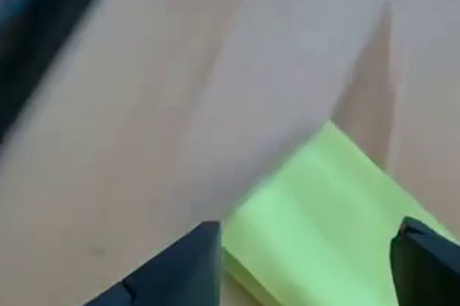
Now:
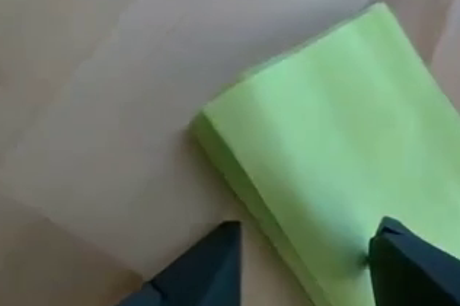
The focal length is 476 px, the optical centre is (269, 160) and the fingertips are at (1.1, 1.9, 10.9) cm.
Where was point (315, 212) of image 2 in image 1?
[309, 291]
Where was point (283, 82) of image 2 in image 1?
[266, 206]
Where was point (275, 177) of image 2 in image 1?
[275, 273]
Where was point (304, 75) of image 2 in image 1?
[282, 196]
